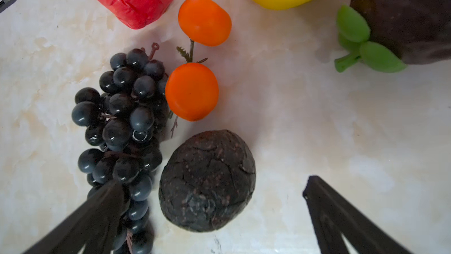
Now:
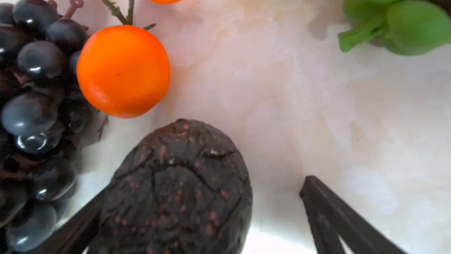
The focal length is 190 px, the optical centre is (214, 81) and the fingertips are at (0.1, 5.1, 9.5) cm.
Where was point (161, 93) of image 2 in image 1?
[213, 105]
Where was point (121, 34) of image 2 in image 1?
[189, 69]
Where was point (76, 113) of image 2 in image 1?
[158, 119]
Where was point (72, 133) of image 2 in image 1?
[156, 132]
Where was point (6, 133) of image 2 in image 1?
[132, 129]
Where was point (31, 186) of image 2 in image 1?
[141, 162]
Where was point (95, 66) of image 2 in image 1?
[175, 89]
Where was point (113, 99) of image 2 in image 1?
[186, 109]
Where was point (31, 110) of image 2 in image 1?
[143, 116]
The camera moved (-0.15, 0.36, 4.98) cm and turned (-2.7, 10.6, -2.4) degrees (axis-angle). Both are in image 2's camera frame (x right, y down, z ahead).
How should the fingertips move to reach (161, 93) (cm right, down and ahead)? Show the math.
Match in image 1: (213, 105)
Lens distortion: small
Corrected for the turn = (213, 105) rotated by (2.7, -10.6, 2.4) degrees = (177, 95)
Parallax in x = 177 - 161 = 16 px
Pixels from centre = 177 - 214 = -37 px
Depth = (focal length · move right - pixels from centre · move ahead) / parallax = (190 · (-0.15) - (-37) · 4.98) / 16 = (-28.5 - (-184.26)) / 16 = 155.76 / 16 = 9.7 cm
Right of the camera = (x - centre x) · depth / focal length = (161 - 214) · 9.7 / 190 = -2.7 cm
Down from the camera = (y - centre y) · depth / focal length = (93 - 81) · 9.7 / 190 = 0.6 cm
From the fingertips = (right, down, depth) - fingertips = (-2.7, 0.6, 9.7) - (0.1, 5.1, 9.5) = (-2.8, -4.5, 0.2) cm
If I closed now, would that point be between the fingertips? no
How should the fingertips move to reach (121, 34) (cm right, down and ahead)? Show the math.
Match in image 1: (189, 69)
Lens distortion: small
Corrected for the turn = (189, 69) rotated by (2.7, -10.6, 2.4) degrees = (152, 57)
Parallax in x = 152 - 121 = 31 px
Pixels from centre = 152 - 214 = -62 px
Depth = (focal length · move right - pixels from centre · move ahead) / parallax = (190 · (-0.15) - (-62) · 4.98) / 31 = (-28.5 - (-308.76)) / 31 = 280.26 / 31 = 9.0 cm
Right of the camera = (x - centre x) · depth / focal length = (121 - 214) · 9.0 / 190 = -4.4 cm
Down from the camera = (y - centre y) · depth / focal length = (34 - 81) · 9.0 / 190 = -2.2 cm
From the fingertips = (right, down, depth) - fingertips = (-4.4, -2.2, 9.0) - (0.1, 5.1, 9.5) = (-4.5, -7.3, -0.5) cm
If I closed now, would that point be between the fingertips? no
